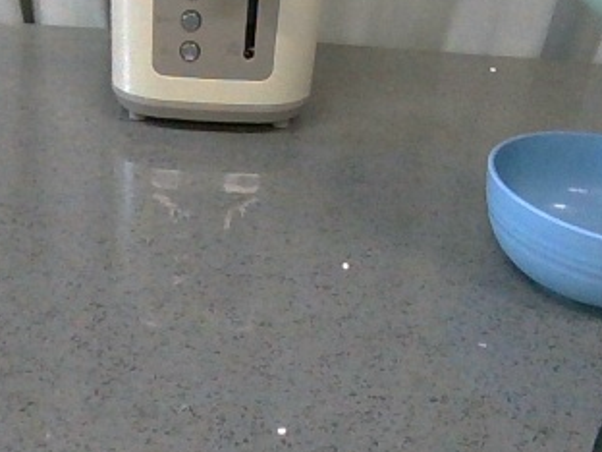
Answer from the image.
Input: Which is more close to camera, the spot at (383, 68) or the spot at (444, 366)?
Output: The spot at (444, 366).
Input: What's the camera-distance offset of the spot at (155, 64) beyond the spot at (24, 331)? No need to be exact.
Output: 21 cm.
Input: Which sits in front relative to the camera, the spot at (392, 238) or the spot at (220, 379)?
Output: The spot at (220, 379).
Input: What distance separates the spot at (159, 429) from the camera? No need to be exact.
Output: 30 cm.
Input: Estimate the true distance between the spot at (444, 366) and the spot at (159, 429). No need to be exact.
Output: 14 cm.
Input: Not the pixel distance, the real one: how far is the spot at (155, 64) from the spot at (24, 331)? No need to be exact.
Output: 27 cm.
